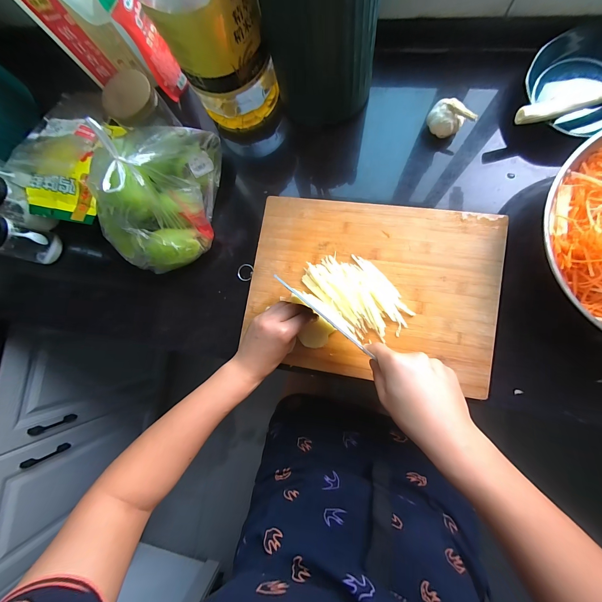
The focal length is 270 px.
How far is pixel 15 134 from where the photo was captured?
52.6 centimetres

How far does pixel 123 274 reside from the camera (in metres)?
0.860

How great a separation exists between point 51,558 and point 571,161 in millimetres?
694

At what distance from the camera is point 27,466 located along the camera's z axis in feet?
2.045

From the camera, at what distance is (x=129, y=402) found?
89.7 cm

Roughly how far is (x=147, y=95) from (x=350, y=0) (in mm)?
327

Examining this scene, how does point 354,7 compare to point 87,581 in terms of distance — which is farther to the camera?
point 354,7

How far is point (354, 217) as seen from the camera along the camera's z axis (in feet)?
1.432

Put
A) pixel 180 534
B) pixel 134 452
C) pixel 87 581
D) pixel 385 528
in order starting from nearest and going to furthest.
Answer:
pixel 87 581 < pixel 134 452 < pixel 385 528 < pixel 180 534

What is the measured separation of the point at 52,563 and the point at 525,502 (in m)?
0.389

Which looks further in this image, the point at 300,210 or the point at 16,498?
the point at 16,498

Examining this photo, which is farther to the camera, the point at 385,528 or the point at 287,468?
the point at 287,468

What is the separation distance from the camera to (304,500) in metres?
0.402

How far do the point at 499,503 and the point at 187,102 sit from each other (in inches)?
30.14

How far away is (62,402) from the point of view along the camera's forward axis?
2.289 feet

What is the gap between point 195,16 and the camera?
329 millimetres

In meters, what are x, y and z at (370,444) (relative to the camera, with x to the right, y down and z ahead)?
(0.134, 0.275, 0.521)

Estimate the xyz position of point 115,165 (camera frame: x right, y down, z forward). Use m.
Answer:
(-0.233, -0.170, 0.340)

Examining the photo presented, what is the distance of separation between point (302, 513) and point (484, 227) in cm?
49.2

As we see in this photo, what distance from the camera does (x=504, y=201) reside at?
45.2 centimetres

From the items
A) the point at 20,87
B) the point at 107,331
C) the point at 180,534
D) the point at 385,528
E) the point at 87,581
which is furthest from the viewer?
the point at 180,534

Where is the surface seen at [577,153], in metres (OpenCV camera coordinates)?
(0.353, -0.188, 0.345)

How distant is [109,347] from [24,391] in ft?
0.775
